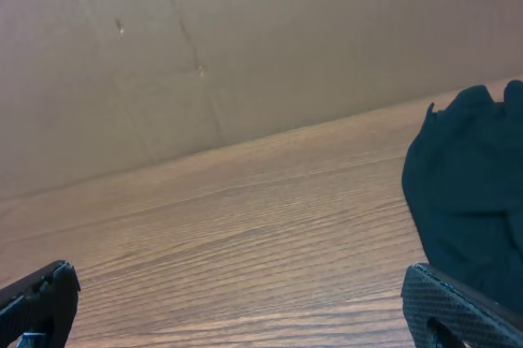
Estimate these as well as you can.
quick check: the garment near [494, 174] left or right of the tool tip
=> right
Compute the depth of the garment near [494, 174] in camera coordinates. (Unit: cm) Just the number.
=> 36.9
